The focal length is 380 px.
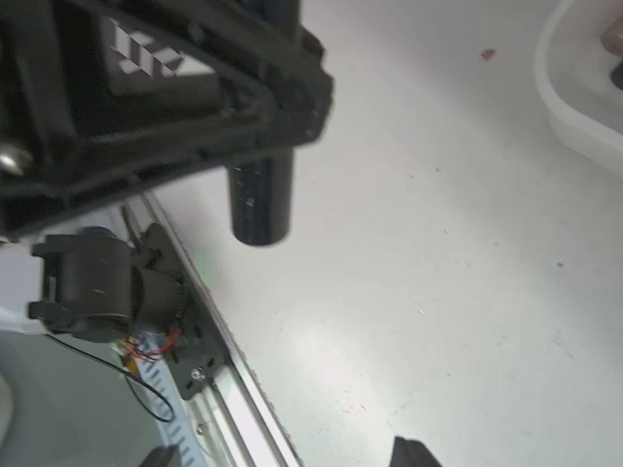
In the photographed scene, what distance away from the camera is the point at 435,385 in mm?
286

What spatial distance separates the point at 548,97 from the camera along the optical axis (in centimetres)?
24.8

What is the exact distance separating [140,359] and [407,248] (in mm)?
303

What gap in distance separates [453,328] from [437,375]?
3.4cm

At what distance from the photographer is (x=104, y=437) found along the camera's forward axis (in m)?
0.396

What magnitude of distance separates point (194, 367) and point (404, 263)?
22.2 centimetres

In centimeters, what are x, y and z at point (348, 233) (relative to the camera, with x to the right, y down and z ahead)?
(3.1, 0.1, 33.8)

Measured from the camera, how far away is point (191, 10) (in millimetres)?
65

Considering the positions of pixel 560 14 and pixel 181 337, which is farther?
pixel 181 337

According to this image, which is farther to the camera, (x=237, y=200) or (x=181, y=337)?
(x=181, y=337)

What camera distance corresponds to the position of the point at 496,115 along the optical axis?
311 mm

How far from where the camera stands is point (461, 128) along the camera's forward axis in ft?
1.049

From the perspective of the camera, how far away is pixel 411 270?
311mm

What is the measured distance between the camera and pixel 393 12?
0.370 metres

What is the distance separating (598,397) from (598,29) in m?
0.230

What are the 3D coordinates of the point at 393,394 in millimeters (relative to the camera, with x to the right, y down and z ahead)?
(60, 115, 295)

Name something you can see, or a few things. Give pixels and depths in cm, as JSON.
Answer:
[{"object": "dark lipstick", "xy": [257, 206], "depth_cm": 11.1}, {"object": "storage box", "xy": [569, 126], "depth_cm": 24.0}]

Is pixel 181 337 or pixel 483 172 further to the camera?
pixel 181 337
